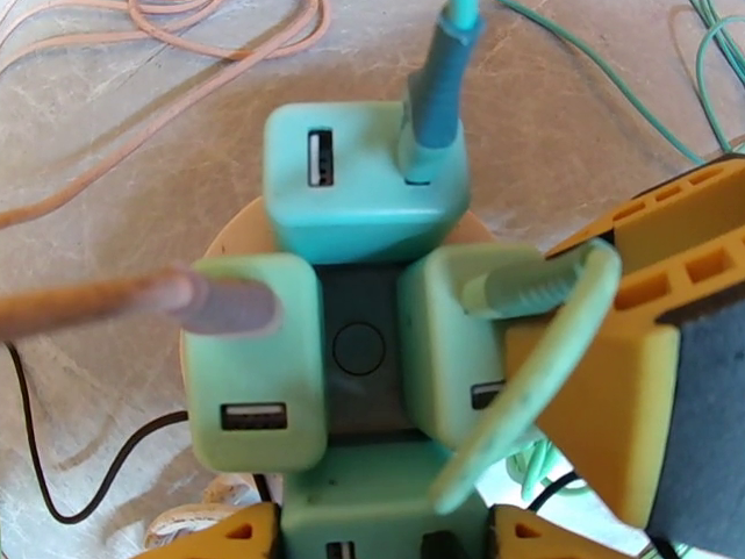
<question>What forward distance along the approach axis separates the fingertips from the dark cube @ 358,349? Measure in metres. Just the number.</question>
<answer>0.033</answer>
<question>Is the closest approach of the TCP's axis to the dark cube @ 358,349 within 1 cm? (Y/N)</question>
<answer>N</answer>
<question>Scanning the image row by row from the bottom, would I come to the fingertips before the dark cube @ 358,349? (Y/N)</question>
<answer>Y</answer>
